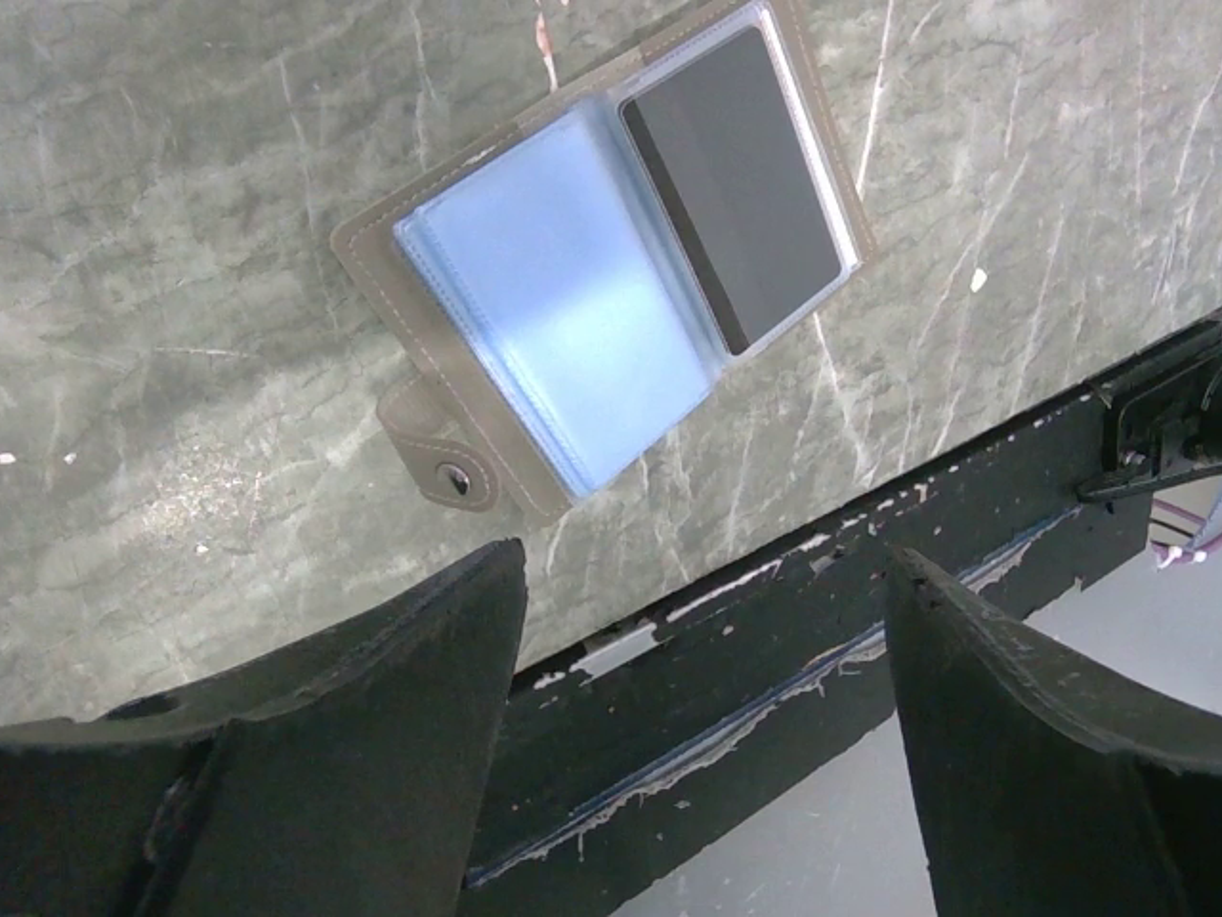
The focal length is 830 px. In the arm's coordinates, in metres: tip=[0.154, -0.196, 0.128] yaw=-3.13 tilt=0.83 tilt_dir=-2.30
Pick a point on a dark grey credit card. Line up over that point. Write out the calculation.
Dark grey credit card: at (711, 128)
Spot straight below the gripper: (481, 427)
Error right in the image: about 0.073 m
Error up in the image: about 0.082 m
Image right, in the arm's axes = (cos(yaw), sin(yaw)) = (cos(-3.13), sin(-3.13)) = (-1.000, -0.012)
Image up, in the arm's axes = (-sin(yaw), cos(yaw)) = (0.012, -1.000)
Move = error right * image right + error up * image up = 0.073 * (-1.000, -0.012) + 0.082 * (0.012, -1.000) = (-0.072, -0.083) m
Target = tip + move = (0.154, -0.196) + (-0.072, -0.083) = (0.082, -0.279) m
Length of the move = sqrt((-0.072)^2 + (-0.083)^2) = 0.110 m
Already lined up (within 0.02 m)? 0.110 >= 0.02, so no
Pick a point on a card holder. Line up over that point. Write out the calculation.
Card holder: at (598, 258)
Spot straight below the gripper: (481, 427)
Error right in the image: about 0.035 m
Error up in the image: about 0.046 m
Image right, in the arm's axes = (cos(yaw), sin(yaw)) = (cos(-3.13), sin(-3.13)) = (-1.000, -0.012)
Image up, in the arm's axes = (-sin(yaw), cos(yaw)) = (0.012, -1.000)
Move = error right * image right + error up * image up = 0.035 * (-1.000, -0.012) + 0.046 * (0.012, -1.000) = (-0.034, -0.046) m
Target = tip + move = (0.154, -0.196) + (-0.034, -0.046) = (0.120, -0.242) m
Length of the move = sqrt((-0.034)^2 + (-0.046)^2) = 0.057 m
Already lined up (within 0.02 m)? 0.057 >= 0.02, so no
